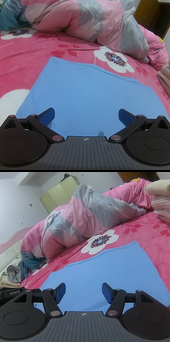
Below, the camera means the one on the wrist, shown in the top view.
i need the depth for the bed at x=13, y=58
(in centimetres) 24.3 centimeters
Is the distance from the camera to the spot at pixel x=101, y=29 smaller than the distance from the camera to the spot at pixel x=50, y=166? no
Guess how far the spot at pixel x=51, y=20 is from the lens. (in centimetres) 38.7 centimeters
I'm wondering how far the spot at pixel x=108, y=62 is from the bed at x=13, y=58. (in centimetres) 39.0 centimeters
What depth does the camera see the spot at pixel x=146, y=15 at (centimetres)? 160.8 centimeters
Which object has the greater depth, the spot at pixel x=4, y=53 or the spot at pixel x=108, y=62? the spot at pixel x=108, y=62
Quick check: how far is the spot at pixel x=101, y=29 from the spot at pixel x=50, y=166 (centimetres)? 55.0 centimeters
